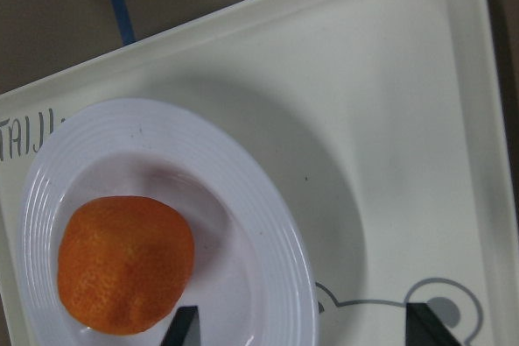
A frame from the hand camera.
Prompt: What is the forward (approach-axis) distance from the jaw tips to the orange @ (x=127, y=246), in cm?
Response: 3.9

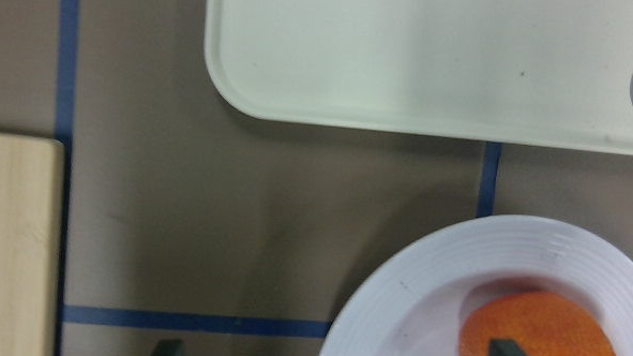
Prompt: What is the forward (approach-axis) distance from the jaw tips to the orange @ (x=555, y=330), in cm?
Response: 9.1

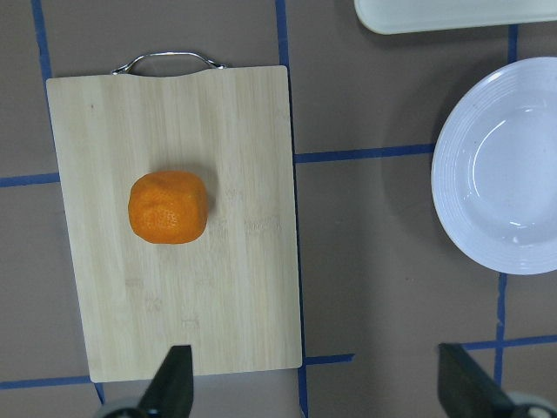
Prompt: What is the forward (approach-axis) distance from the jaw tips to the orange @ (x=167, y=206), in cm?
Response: 20.6

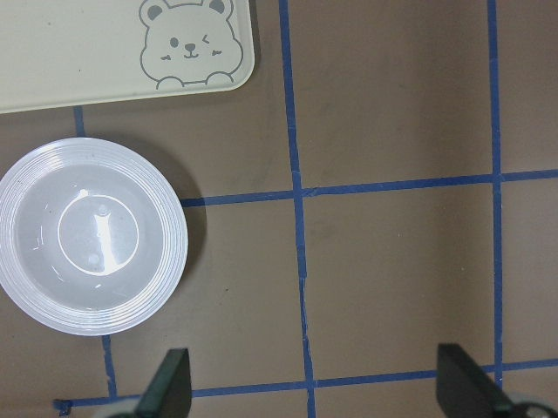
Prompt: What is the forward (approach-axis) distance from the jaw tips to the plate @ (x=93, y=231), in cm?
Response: 31.6

